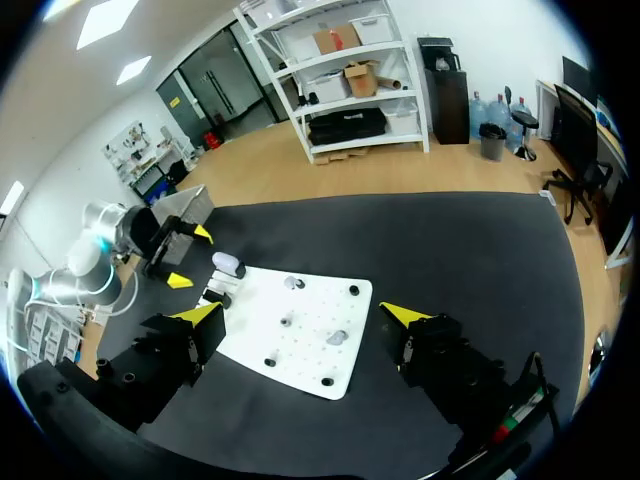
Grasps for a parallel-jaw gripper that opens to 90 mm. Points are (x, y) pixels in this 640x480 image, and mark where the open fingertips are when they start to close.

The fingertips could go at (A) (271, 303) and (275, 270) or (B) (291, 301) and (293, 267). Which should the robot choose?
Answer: B

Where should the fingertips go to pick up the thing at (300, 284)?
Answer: [[290, 293], [299, 273]]

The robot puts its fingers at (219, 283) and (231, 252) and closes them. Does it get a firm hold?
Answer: Yes

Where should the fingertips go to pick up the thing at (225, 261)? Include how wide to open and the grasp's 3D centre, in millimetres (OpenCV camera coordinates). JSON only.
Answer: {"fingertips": [[225, 278], [237, 257]], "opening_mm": 45, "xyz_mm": [-130, 59, 344]}

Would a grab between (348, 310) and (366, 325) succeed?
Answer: No

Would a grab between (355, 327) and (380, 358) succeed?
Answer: No

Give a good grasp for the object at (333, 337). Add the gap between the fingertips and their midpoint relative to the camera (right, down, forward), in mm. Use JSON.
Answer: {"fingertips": [[329, 331], [346, 346]], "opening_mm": 30, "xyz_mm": [36, 126, 229]}

